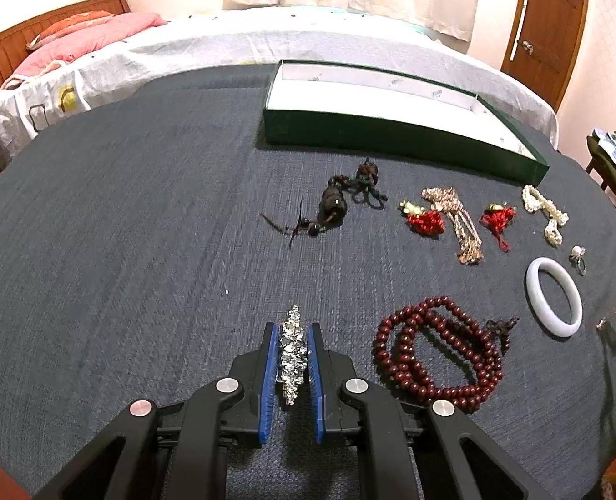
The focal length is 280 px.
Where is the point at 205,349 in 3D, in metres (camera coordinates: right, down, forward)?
(-0.049, 0.047, 0.122)

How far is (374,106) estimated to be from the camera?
31.5 cm

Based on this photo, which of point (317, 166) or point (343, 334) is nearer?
point (343, 334)

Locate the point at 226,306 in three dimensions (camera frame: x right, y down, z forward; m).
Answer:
(-0.042, 0.029, 0.138)

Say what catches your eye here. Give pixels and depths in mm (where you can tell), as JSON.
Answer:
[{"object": "dark wooden pendant", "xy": [334, 206], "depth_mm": 172}, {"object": "pinkish bead strand", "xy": [462, 224]}, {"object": "pale jade bangle", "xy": [555, 295]}, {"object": "silver sparkly brooch", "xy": [292, 356], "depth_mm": 115}, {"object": "cloth", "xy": [111, 242], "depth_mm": 157}]

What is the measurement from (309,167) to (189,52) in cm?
52.9

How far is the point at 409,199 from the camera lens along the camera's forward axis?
0.666 ft

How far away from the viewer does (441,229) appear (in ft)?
0.578

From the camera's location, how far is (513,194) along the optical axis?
23.4 centimetres

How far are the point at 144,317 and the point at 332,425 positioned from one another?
114mm

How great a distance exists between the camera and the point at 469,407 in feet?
0.346

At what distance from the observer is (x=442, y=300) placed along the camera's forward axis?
0.137 meters

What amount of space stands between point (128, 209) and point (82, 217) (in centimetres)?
4.7

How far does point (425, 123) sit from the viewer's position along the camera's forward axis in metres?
0.303

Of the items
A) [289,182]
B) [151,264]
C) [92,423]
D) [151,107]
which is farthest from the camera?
[151,107]

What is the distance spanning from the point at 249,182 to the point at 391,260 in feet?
0.375

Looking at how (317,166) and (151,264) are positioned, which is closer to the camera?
(151,264)

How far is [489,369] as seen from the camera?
0.116 m
